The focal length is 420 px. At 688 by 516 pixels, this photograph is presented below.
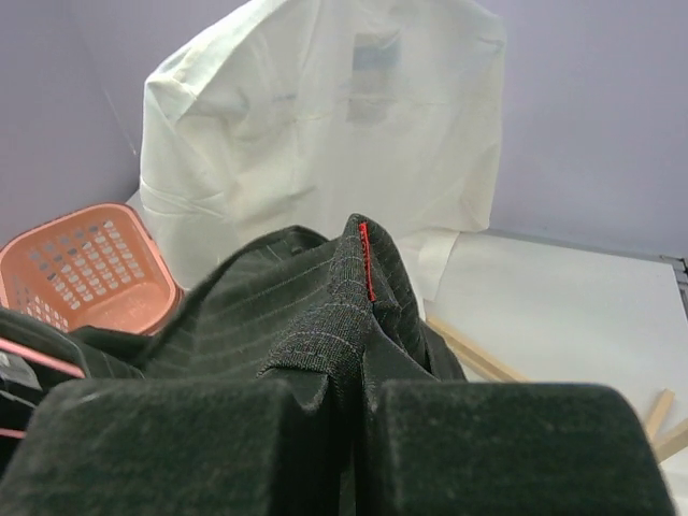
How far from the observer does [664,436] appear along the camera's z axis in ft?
1.47

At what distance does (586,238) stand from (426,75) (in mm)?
544

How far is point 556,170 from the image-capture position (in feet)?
2.41

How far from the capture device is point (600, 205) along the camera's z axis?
0.76 m

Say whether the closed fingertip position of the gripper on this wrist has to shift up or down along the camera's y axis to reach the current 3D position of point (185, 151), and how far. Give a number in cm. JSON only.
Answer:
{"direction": "up", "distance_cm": 11.8}

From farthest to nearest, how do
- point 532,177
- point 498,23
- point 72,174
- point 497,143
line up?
1. point 72,174
2. point 532,177
3. point 497,143
4. point 498,23

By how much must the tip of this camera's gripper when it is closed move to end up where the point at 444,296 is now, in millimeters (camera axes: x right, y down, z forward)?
(164, 41, 587)

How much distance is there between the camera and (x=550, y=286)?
2.429ft

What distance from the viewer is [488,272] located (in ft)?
2.52

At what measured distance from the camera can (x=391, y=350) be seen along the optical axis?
0.10m

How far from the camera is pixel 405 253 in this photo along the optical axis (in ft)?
2.33

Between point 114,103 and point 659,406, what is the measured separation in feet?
3.69

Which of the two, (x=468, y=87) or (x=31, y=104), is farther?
(x=31, y=104)

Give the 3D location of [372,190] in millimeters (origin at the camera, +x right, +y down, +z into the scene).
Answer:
(27, -93, 541)

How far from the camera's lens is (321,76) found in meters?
0.40

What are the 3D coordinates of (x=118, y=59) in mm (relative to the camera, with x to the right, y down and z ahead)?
(-455, -399, 815)

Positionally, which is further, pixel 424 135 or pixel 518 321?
pixel 518 321

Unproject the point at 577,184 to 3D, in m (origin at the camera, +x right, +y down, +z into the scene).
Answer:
(0.401, -0.140, 0.742)

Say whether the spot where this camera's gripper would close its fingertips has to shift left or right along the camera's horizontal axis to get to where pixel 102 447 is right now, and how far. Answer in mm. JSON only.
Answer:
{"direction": "left", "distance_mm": 18}

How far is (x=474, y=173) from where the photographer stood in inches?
24.56

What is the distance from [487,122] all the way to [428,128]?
10.5cm

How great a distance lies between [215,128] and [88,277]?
1.543 ft

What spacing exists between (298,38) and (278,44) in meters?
0.02

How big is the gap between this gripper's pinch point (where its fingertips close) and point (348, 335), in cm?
5.2

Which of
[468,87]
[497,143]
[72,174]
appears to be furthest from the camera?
[72,174]

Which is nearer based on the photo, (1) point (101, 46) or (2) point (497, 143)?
(2) point (497, 143)

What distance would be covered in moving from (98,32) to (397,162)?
2.191 feet
